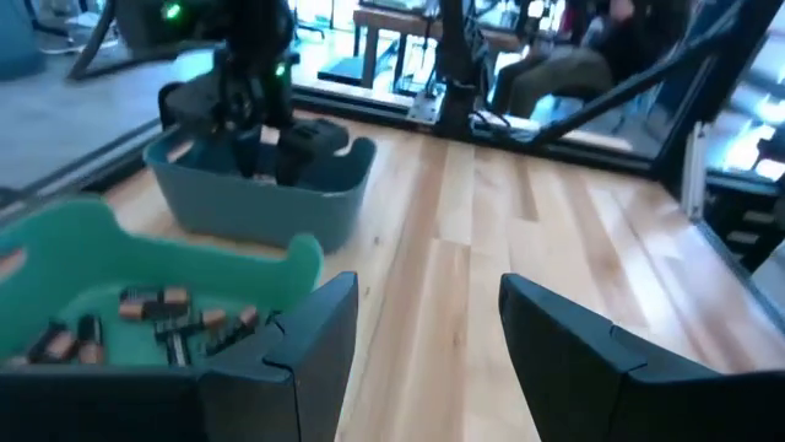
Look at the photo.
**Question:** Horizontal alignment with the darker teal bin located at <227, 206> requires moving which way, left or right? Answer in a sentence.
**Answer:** In this image, the darker teal bin located at <227, 206> sits on the gripper's left.

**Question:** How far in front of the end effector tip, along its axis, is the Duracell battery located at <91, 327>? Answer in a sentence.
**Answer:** The remaining forward travel before the fingers are even with the Duracell battery located at <91, 327> is 15.4 centimetres.

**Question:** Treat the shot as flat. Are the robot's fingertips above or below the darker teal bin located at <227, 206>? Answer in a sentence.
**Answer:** In the shot, the robot's fingertips are below the darker teal bin located at <227, 206>.

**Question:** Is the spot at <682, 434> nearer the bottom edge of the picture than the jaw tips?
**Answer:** Yes.

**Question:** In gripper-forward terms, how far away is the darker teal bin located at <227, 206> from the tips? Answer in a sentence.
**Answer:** The fingertips would draw even with the darker teal bin located at <227, 206> after a forward move of 23.8 centimetres.

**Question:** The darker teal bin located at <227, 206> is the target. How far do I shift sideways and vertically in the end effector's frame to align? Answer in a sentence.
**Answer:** Aligning the claw with the darker teal bin located at <227, 206> in the gripper's frame takes 16.0 centimetres left and 4.9 centimetres down.

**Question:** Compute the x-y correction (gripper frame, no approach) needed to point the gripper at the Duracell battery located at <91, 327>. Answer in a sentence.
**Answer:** In the end effector's frame, pointing the fingers straight at the Duracell battery located at <91, 327> calls for a shift of 23.9 centimetres left and 11.7 centimetres down.

